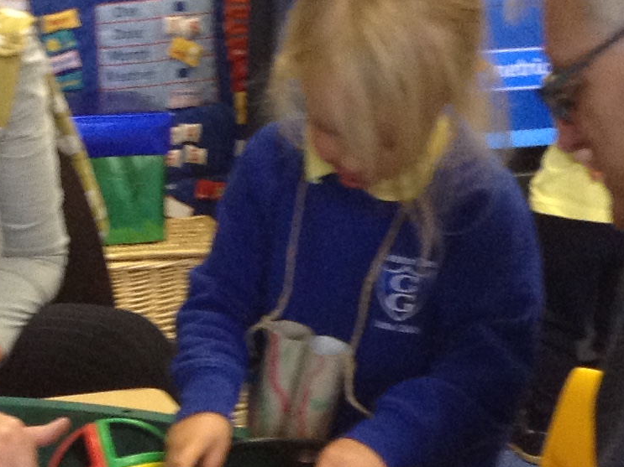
Is the lanyard cord at <362, 292>'s width under 0.1 metres? Yes
Tell me the distance between the lanyard cord at <362, 292> and the eyeglasses at <572, 74>. Answer in metres. Reply in plain English. The distance is about 0.49 metres.
For this image, determine the depth of the eyeglasses at <572, 74>. Answer in metres. Reply in plain English. 1.82 metres or so.
